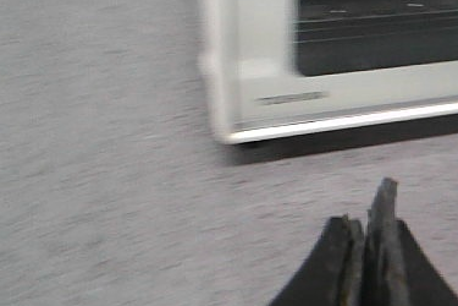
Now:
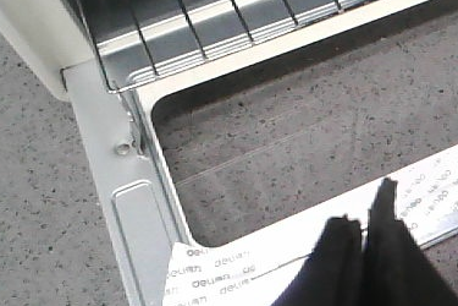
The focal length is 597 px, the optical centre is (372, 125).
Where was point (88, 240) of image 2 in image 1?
[213, 266]
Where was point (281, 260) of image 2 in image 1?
hidden
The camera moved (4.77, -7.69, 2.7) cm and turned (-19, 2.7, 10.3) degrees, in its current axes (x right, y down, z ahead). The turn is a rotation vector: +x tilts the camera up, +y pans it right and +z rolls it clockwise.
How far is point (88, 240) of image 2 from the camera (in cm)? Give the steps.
Match in image 1: (213, 266)
Lens distortion: small
With the camera's turn undone = (213, 266) rotated by (19, -2.7, -10.3) degrees = (197, 95)
Parallax in y = 95 − 240 = -145 px
Pixels from centre = 95 − 125 = -30 px
Depth = (focal length × move down − pixels from centre × move ahead) ÷ parallax = (597 × (-7.69) − (-30) × 2.7) ÷ (-145) = (-4590.93 − (-81)) ÷ (-145) = -4509.93 ÷ (-145) = 31.1 cm
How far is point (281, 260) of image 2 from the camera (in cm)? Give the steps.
Match in image 1: hidden, so can't triangulate
Estimated depth ≈ 26.9 cm
